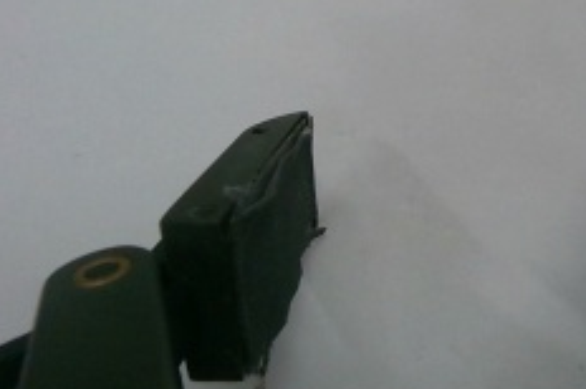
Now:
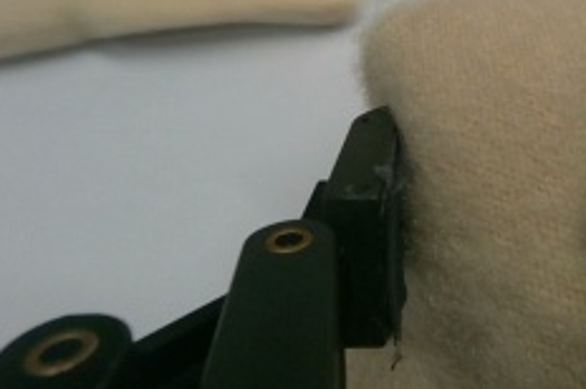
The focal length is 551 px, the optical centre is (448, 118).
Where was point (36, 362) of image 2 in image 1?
on the gripper
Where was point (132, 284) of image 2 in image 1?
out of view
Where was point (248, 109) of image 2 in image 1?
out of view
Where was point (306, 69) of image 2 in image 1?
out of view
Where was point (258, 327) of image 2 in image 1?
on the gripper
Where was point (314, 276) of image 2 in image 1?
on the gripper
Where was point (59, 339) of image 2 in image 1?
on the gripper
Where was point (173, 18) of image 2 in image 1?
out of view
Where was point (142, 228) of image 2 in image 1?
out of view
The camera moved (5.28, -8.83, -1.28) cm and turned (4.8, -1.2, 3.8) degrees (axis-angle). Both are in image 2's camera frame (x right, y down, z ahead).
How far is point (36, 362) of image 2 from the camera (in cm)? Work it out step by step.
Same point in image 1: it moves with the camera, so can't triangulate
Depth by eye ≈ 5.2 cm
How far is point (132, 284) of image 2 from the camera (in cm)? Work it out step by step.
Same point in image 1: out of view, so can't triangulate
Depth by eye ≈ 16.6 cm
